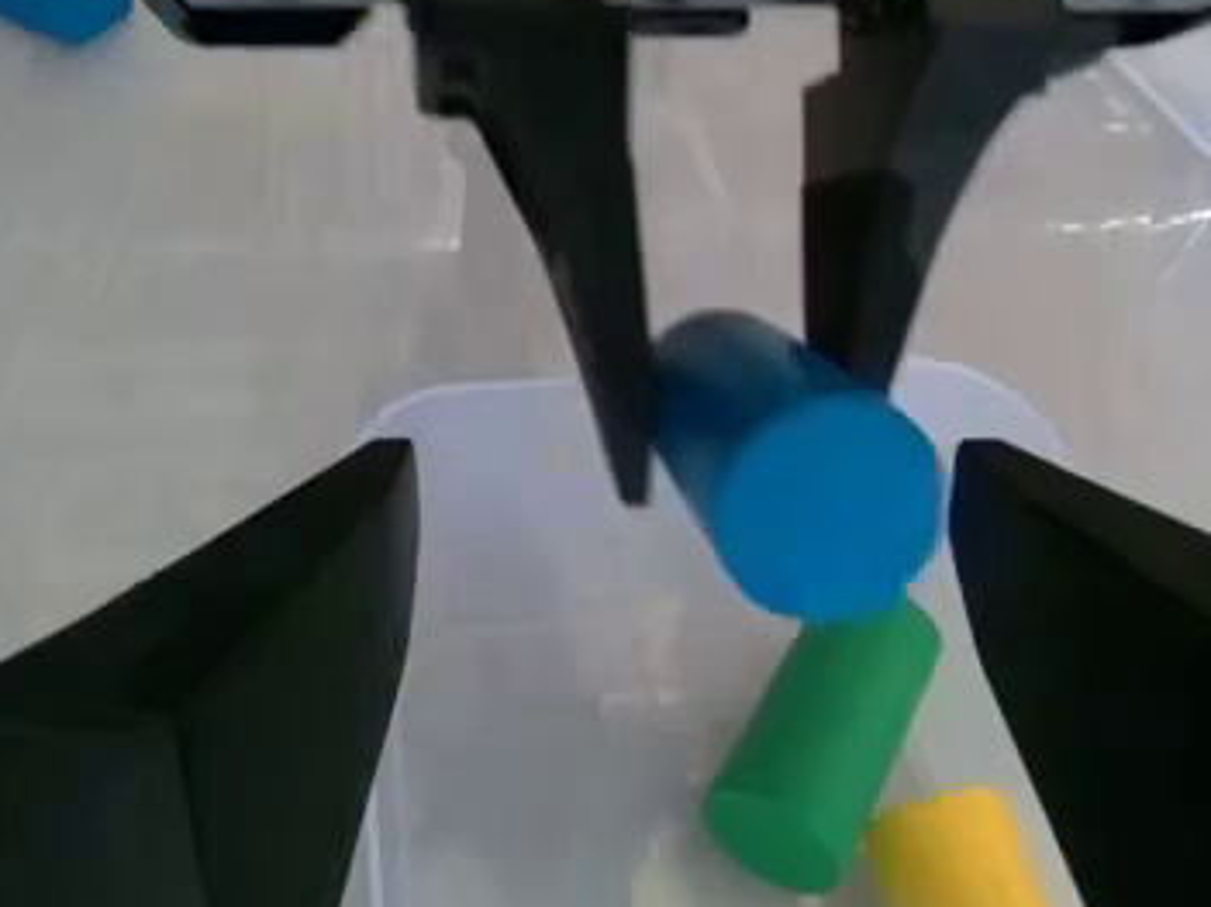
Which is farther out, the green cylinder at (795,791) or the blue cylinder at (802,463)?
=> I'd go with the green cylinder.
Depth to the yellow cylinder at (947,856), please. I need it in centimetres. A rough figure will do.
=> Its depth is about 21 cm.
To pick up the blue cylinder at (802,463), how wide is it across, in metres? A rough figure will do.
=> Maybe 0.03 m.
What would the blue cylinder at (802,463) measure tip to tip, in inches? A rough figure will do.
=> Best guess, 2 in.
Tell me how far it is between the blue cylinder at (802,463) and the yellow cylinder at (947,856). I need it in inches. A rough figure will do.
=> Roughly 5 in in a straight line.
